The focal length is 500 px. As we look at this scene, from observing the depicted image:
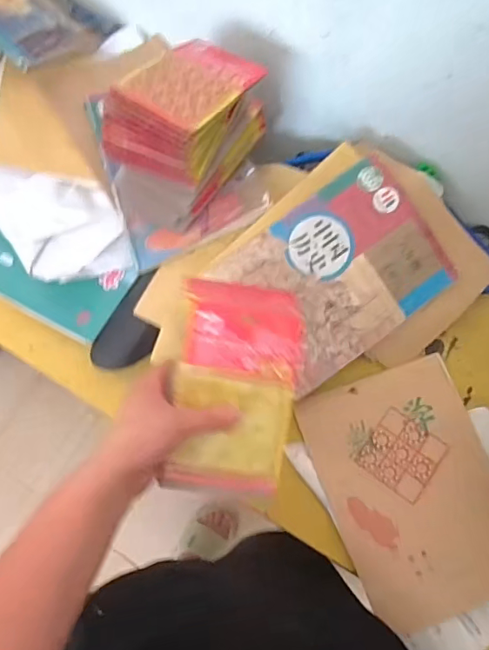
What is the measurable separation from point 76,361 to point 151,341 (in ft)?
0.331

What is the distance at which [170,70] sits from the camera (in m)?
0.504

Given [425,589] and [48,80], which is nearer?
[425,589]

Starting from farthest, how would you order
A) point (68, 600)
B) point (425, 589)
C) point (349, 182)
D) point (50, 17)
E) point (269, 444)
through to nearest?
1. point (50, 17)
2. point (349, 182)
3. point (425, 589)
4. point (269, 444)
5. point (68, 600)

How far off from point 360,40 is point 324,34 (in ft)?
0.142

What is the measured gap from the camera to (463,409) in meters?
0.583

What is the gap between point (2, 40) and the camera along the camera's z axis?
0.602 m

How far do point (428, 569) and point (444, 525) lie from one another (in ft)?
0.162

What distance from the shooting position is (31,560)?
31.5cm

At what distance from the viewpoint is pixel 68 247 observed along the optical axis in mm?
629

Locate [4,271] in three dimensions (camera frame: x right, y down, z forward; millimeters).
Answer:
(-317, -71, 656)

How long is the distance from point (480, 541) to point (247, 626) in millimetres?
263

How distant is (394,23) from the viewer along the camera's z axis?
20.08 inches

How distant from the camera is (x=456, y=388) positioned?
1.935ft

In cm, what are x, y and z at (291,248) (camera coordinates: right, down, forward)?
(5.6, -9.0, 58.2)

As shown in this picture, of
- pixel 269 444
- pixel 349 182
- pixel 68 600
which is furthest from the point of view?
pixel 349 182

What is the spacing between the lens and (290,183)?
594 millimetres

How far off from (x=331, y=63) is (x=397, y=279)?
267 mm

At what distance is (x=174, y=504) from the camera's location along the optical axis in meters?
1.218

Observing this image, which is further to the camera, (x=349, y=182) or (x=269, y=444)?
(x=349, y=182)

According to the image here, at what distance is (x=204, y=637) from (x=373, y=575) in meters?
0.186

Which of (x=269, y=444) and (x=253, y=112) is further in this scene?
(x=253, y=112)

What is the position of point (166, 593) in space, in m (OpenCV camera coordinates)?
(-0.079, 0.271, 0.503)
